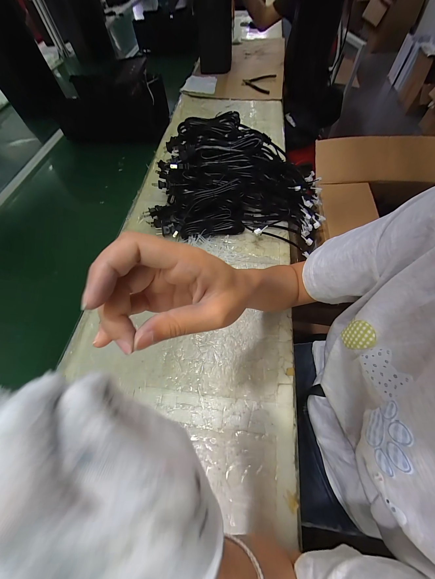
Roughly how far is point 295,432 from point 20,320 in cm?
77.3

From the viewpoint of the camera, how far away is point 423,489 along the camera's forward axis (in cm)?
19.0

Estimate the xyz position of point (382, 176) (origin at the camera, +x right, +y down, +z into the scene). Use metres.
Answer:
(0.579, -0.398, 0.767)

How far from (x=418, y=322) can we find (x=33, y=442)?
300 millimetres

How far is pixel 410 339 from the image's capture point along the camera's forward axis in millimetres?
224

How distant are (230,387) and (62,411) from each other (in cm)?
32.5

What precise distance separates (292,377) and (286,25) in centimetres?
171.6

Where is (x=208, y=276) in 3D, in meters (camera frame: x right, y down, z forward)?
(-0.006, -0.009, 0.148)

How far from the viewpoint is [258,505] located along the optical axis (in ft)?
0.964

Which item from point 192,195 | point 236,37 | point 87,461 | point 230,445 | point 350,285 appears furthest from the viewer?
point 236,37

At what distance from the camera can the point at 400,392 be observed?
0.234 meters

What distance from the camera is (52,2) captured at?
1093mm

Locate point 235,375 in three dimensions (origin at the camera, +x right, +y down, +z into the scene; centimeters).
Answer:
(3.2, 14.8, 37.8)

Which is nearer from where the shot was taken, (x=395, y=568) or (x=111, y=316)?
(x=111, y=316)

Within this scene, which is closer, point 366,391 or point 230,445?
point 366,391

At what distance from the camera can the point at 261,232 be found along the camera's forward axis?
1.665ft

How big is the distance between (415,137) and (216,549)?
3.464 feet

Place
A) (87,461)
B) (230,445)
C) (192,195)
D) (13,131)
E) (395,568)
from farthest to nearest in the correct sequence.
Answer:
(13,131) → (192,195) → (230,445) → (395,568) → (87,461)

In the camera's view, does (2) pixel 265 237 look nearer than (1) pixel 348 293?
No

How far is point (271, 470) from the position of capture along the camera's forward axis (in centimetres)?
31.3

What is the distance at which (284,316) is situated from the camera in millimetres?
428

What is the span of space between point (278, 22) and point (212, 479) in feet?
5.893

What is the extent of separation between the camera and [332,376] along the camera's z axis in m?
0.354
